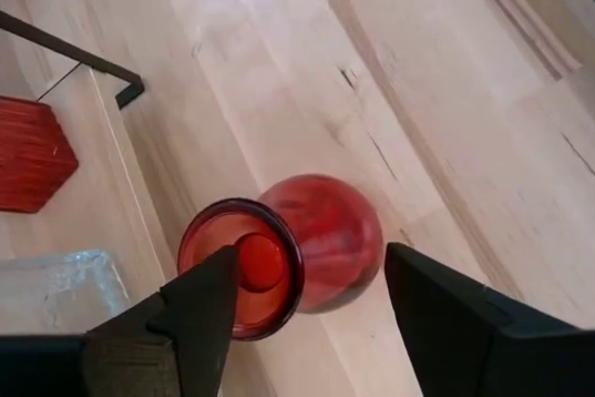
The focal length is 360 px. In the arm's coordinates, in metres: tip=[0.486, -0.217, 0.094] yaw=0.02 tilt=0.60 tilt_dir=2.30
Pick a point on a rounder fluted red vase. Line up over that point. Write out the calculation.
Rounder fluted red vase: at (306, 235)
Going straight down, the gripper lands at: (313, 258)
Error right in the image ≈ -0.010 m
Error up in the image ≈ 0.006 m
Image right, in the arm's axes = (cos(yaw), sin(yaw)) = (cos(0.02), sin(0.02)) = (1.000, 0.020)
Image up, in the arm's axes = (-sin(yaw), cos(yaw)) = (-0.020, 1.000)
Move = error right · image right + error up · image up = -0.010 · (1.000, 0.020) + 0.006 · (-0.020, 1.000) = (-0.010, 0.006) m
New position = tip + move = (0.486, -0.217) + (-0.010, 0.006) = (0.476, -0.211) m
Distance to move = √((-0.010)² + 0.006²) = 0.012 m
Lined up before moving (within 0.02 m)? 0.012 < 0.02, so yes
